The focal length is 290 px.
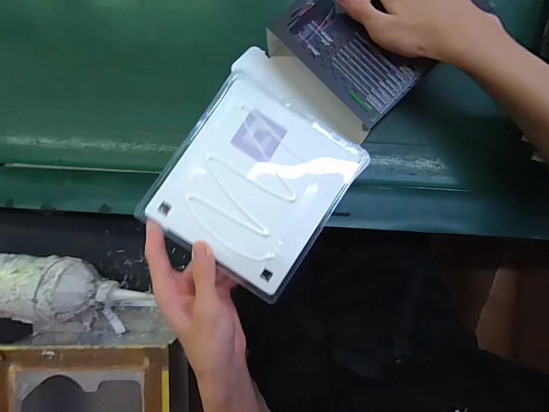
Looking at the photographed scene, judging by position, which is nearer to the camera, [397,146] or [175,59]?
[397,146]

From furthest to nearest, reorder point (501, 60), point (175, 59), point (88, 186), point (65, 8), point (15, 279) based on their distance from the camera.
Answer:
point (175, 59) → point (65, 8) → point (88, 186) → point (15, 279) → point (501, 60)

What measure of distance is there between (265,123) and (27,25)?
539 mm

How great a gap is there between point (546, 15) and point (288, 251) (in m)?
0.421

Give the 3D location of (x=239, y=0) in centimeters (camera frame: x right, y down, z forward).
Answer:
(-9.2, -53.6, 75.4)

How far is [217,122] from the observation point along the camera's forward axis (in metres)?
0.277

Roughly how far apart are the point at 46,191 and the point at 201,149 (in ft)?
0.762

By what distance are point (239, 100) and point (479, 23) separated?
23.4cm

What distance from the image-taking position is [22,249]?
35.3 centimetres

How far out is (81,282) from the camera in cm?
32.8

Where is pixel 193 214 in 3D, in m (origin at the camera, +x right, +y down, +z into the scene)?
(-0.076, 0.008, 0.272)

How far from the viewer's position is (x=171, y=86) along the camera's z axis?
75.2 cm

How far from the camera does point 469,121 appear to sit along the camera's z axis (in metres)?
0.360

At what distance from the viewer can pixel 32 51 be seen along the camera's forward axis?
1.710 ft

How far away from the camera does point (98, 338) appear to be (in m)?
0.369

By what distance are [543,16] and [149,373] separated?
0.623 meters

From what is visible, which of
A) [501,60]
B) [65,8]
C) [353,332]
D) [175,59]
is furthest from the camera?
[175,59]

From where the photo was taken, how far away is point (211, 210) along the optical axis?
274 mm

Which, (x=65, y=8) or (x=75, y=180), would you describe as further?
(x=65, y=8)

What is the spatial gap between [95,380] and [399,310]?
0.402 meters

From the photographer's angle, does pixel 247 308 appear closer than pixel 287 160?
No

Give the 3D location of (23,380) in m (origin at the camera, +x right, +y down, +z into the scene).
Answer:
(-0.276, 0.192, 0.318)

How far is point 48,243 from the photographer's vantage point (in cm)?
36.4
